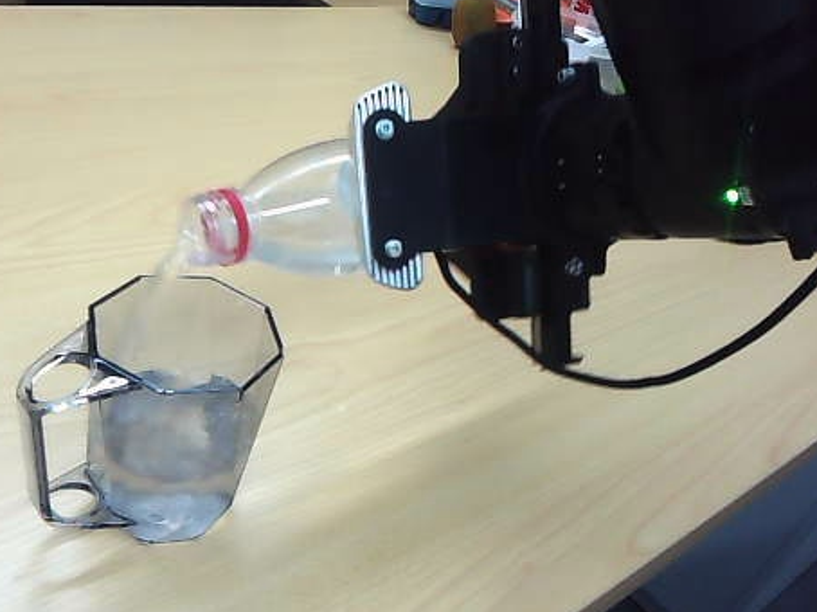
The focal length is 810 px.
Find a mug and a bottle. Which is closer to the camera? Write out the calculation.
Mug: at (182, 353), depth ~ 37.4 cm
Bottle: at (294, 215), depth ~ 34.0 cm
Depths: 34.0 < 37.4
Closer: bottle
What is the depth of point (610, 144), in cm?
31.0
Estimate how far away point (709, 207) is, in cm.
28.2
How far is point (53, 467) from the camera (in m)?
0.395
